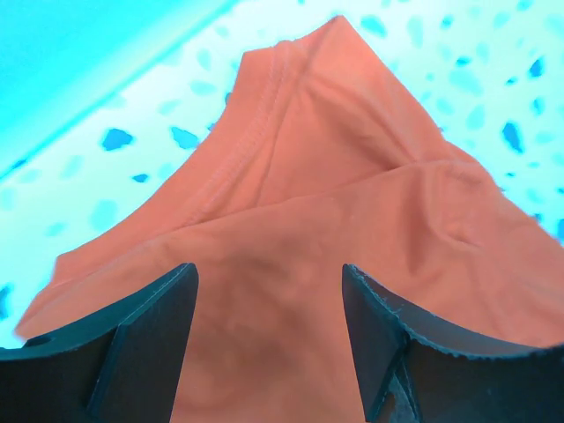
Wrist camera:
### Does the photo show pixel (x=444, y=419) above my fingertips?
No.

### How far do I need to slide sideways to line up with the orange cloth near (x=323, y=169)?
Right by 0.030 m.

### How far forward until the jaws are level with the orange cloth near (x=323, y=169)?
Approx. 0.076 m.

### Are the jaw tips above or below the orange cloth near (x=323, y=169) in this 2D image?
Below.

